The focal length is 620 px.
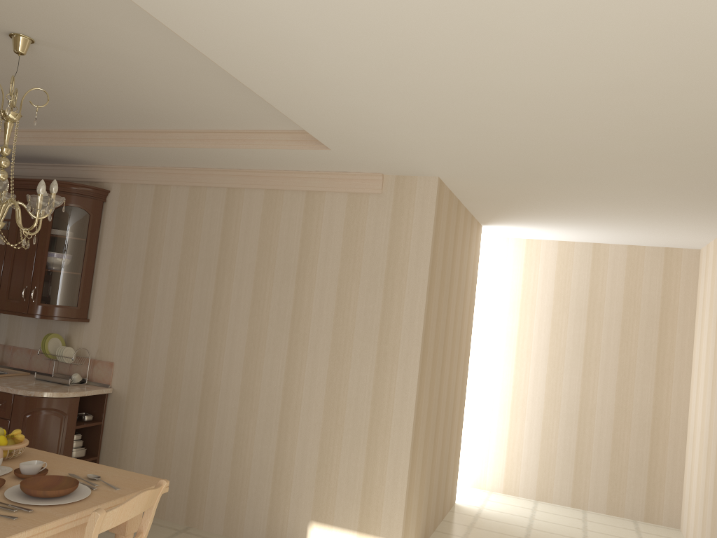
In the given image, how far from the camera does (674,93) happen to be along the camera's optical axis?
2.24m

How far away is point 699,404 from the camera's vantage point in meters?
5.12

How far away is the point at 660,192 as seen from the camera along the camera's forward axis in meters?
3.72

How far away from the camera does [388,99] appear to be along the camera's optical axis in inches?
104

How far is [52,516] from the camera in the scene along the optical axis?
215cm

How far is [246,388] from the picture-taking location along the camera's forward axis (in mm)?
4235

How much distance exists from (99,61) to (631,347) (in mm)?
5021

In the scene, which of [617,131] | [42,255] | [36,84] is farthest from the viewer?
[42,255]

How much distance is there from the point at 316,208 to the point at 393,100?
165 cm

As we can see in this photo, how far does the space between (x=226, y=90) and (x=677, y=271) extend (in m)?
4.54

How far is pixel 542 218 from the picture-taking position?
500 centimetres

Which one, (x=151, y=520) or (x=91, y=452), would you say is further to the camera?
(x=91, y=452)

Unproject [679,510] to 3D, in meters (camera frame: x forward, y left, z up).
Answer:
(5.50, -2.84, -2.14)

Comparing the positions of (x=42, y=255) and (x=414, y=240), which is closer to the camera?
(x=414, y=240)

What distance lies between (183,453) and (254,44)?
3.11 m

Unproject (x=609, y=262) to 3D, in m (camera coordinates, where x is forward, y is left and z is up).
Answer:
(5.90, -2.38, 0.06)

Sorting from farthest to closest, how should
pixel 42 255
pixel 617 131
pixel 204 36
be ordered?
pixel 42 255 > pixel 617 131 > pixel 204 36

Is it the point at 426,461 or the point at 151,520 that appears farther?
the point at 426,461

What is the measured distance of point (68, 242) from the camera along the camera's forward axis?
461 cm

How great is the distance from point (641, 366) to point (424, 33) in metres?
4.73

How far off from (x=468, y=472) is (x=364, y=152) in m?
3.88

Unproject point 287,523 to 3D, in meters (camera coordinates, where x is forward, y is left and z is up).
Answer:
(4.04, 0.46, -1.65)

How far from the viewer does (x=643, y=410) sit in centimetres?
567
